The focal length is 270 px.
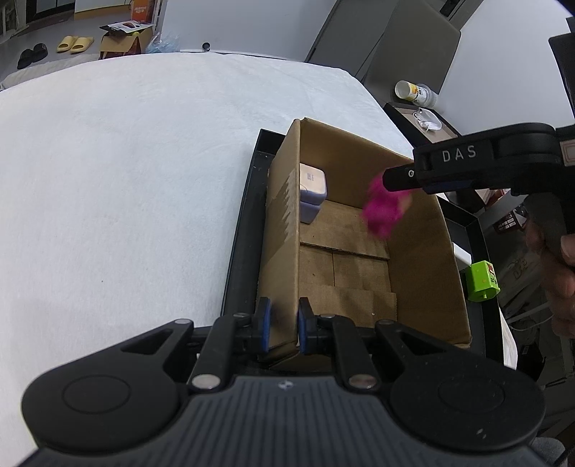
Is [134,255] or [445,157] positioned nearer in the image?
[445,157]

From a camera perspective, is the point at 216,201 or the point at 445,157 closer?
the point at 445,157

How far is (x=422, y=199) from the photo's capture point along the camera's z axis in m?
0.254

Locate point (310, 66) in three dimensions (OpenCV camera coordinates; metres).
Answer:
(0.060, -0.404, 0.526)

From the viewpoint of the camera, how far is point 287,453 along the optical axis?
38 mm

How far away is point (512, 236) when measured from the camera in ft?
2.070

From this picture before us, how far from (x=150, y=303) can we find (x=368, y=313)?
200mm

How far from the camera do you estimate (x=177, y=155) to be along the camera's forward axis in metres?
0.280

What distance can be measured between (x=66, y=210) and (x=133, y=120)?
152 mm

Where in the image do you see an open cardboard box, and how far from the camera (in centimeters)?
(420, 252), 24.4 centimeters

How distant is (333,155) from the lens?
0.841 ft

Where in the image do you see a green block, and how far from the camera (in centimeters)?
(483,280), 31.6 centimeters

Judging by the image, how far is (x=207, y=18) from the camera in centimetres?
96.4

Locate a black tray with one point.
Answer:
(240, 230)

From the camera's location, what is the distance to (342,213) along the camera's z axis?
0.304 metres

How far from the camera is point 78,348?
154mm

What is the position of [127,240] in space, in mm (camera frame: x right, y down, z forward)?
(-143, -1, 214)

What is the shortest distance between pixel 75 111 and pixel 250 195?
11.37 inches

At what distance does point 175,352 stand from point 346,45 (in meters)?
1.528

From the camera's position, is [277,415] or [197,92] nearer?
[277,415]

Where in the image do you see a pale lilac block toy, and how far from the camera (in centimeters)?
(312, 190), 24.5 centimeters
